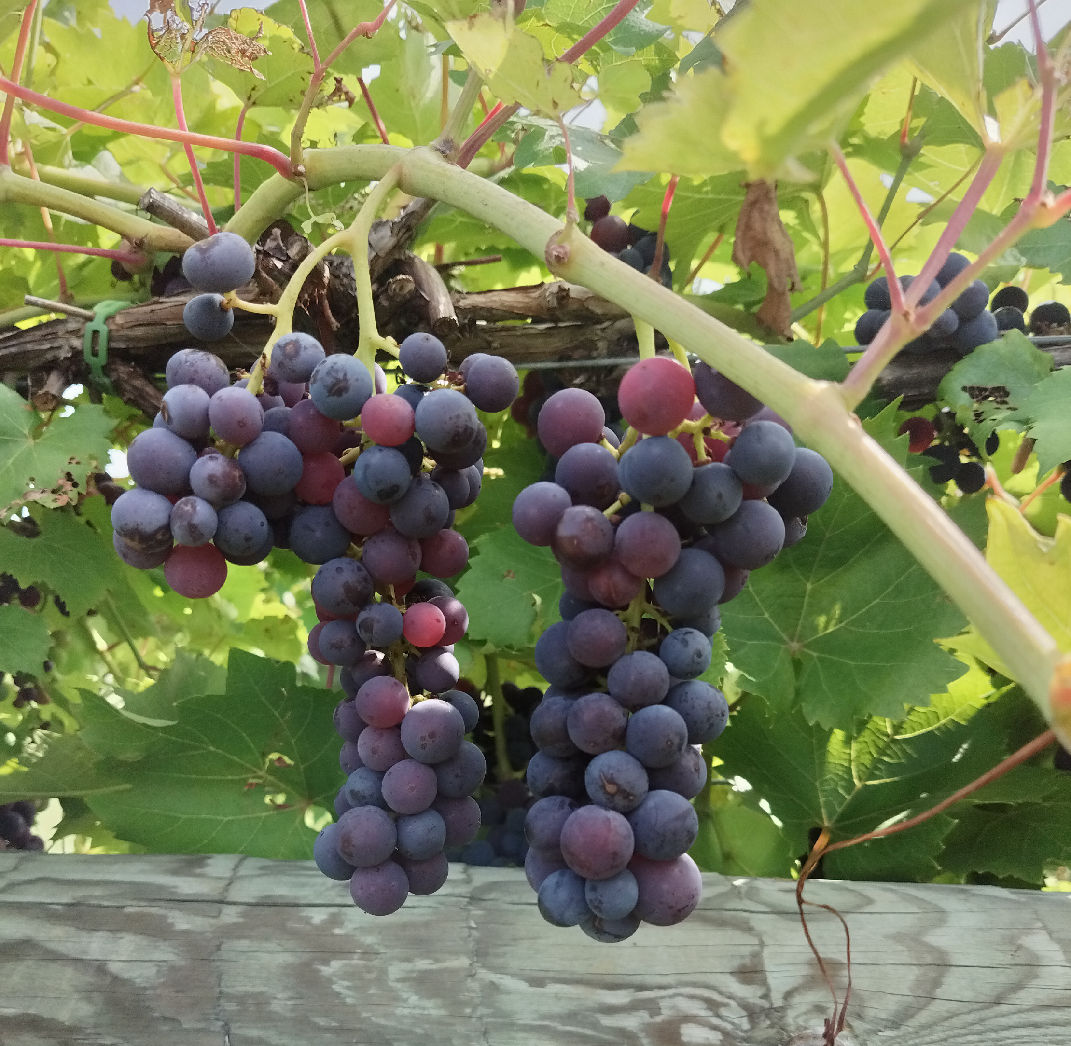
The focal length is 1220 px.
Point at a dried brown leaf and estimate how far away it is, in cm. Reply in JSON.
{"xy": [767, 253], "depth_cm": 35.5}
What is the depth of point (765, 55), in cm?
22.5
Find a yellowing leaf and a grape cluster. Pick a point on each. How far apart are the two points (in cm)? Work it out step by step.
Yellowing leaf: pixel (515, 64), depth ≈ 32.1 cm
Grape cluster: pixel (646, 626), depth ≈ 34.5 cm
Difference in the image plane ≈ 15.5 cm
Depth difference = 34.5 - 32.1 = 2.4 cm
Total distance = √(difference in the image plane² + depth difference²) = √(15.5² + 2.4²) = 15.7 cm
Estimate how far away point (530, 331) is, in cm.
51.4
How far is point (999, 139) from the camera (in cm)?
29.0
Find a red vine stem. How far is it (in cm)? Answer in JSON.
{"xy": [872, 230], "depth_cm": 29.3}
